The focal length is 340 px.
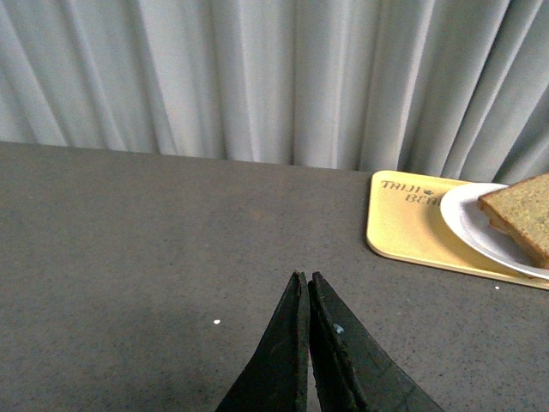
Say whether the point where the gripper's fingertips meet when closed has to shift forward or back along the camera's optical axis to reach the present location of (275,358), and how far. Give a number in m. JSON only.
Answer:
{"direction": "back", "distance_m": 0.036}

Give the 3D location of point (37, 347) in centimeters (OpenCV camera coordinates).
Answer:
(-22.8, 13.1, 32.6)

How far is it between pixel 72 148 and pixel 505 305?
0.812 metres

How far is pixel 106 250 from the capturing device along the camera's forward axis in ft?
1.465

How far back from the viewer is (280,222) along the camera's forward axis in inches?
19.84

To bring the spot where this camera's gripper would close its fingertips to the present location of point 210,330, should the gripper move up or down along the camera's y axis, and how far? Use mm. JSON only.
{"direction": "down", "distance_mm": 98}

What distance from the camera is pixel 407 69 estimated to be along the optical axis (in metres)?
0.515

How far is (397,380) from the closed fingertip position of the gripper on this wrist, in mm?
44

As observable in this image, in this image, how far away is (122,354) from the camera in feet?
1.047

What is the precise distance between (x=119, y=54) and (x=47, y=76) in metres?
0.160

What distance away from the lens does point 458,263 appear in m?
0.423

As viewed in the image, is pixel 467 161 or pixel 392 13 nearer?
pixel 392 13

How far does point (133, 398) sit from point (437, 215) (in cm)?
45.9

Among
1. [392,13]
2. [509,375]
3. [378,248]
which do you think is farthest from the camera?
[392,13]

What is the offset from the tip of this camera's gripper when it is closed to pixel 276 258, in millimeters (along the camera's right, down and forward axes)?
(-6, 39, 333)

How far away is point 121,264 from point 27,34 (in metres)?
0.463

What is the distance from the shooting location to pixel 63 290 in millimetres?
387

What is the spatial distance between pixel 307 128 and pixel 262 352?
22.48 inches

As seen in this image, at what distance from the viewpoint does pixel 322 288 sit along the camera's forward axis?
0.090 metres

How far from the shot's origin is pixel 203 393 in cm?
28.8

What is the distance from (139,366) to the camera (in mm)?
309

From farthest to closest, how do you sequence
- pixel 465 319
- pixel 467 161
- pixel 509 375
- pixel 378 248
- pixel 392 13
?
pixel 467 161 > pixel 392 13 > pixel 378 248 > pixel 465 319 > pixel 509 375

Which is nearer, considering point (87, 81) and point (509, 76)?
point (509, 76)

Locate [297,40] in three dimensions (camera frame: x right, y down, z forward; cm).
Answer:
(3.6, -26.8, 53.7)

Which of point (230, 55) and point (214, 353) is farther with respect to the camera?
point (230, 55)

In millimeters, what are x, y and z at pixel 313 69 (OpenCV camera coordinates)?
(63, -225, 545)

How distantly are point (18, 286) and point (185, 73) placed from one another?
40.8 cm
